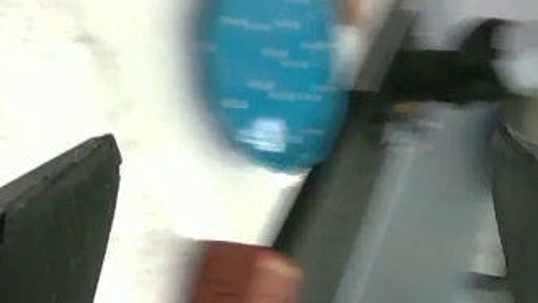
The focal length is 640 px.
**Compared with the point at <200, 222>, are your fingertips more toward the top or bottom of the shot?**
top

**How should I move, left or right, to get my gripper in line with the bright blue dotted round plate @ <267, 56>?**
left

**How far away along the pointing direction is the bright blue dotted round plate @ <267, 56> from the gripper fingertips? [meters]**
0.268 meters

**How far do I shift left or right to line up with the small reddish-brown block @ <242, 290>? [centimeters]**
left: 4.3 centimeters

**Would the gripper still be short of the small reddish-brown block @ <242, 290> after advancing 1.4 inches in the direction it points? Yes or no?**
yes

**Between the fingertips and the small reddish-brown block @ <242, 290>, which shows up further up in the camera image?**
the fingertips

